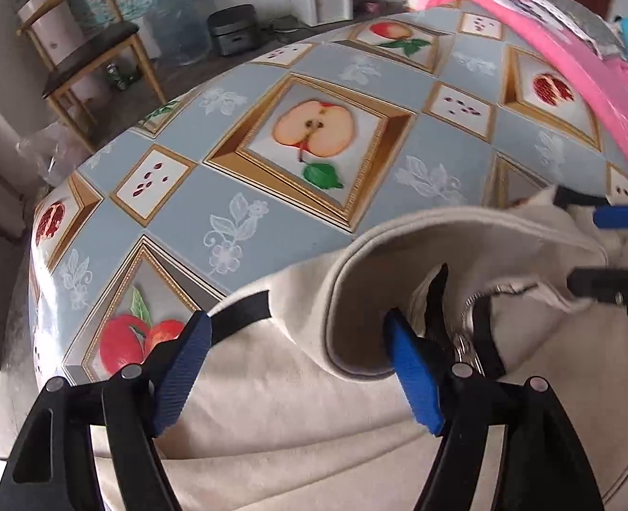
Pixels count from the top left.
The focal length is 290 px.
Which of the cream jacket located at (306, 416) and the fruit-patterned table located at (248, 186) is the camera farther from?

fruit-patterned table

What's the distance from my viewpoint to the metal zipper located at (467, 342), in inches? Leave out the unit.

5.5

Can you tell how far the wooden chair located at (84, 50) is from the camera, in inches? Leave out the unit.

23.9

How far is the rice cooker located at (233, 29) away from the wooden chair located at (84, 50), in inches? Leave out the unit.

25.8

